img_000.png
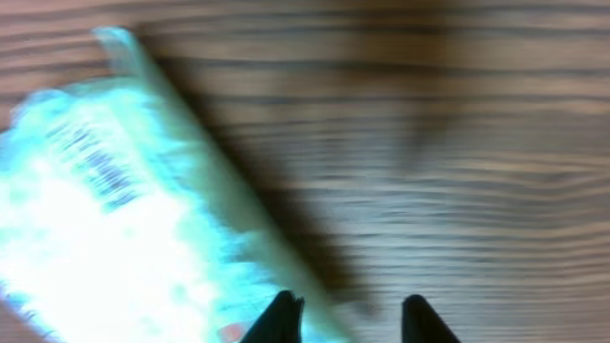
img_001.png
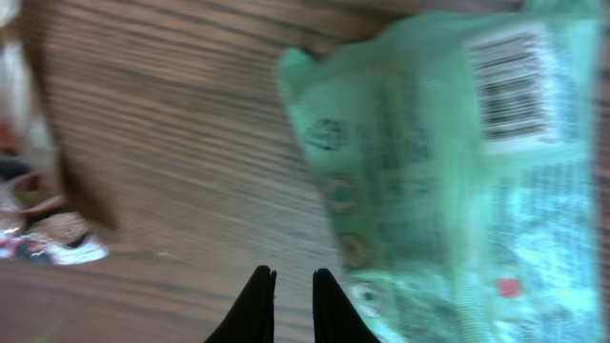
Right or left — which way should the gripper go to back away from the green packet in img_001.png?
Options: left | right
left

